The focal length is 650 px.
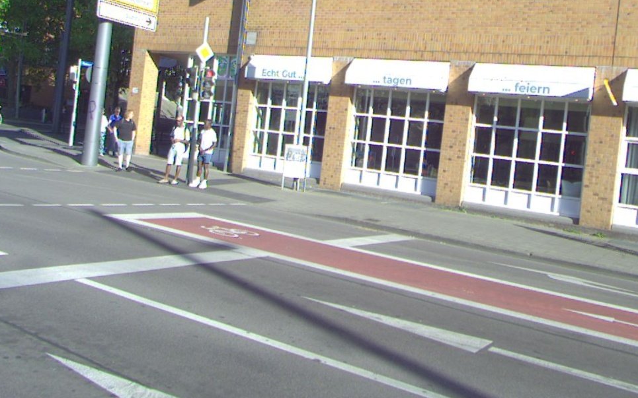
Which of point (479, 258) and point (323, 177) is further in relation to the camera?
point (323, 177)

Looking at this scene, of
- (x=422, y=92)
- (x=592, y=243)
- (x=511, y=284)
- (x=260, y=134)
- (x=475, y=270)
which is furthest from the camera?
(x=260, y=134)

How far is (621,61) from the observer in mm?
15322

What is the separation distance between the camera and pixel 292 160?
18.4 meters

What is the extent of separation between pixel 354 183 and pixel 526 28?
6.60 m

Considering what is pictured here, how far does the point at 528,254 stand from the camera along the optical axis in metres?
12.0

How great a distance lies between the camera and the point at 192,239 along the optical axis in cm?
947

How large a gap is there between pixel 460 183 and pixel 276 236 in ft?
27.2

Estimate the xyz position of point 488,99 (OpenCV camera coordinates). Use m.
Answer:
(4.70, -2.66, 17.78)

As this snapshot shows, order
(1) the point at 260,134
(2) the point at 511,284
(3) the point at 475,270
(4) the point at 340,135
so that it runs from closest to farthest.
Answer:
(2) the point at 511,284 < (3) the point at 475,270 < (4) the point at 340,135 < (1) the point at 260,134

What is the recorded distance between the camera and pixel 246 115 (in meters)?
21.7

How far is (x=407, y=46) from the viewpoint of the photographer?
18.5 m

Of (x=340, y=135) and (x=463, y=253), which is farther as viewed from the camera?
(x=340, y=135)

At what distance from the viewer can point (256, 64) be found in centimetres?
2116

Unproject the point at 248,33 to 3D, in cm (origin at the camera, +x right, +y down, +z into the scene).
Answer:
(-237, -536, 2167)

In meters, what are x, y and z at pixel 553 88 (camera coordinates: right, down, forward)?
(5.84, -2.65, 15.86)

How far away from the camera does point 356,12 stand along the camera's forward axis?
19.4 meters

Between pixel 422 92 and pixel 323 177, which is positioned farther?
pixel 323 177

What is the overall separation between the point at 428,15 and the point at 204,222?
10.00 metres

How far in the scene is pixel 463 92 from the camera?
17.5 metres

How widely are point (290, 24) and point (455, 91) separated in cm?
615

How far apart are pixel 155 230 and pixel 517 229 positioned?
8959mm

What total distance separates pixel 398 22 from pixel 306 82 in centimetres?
321
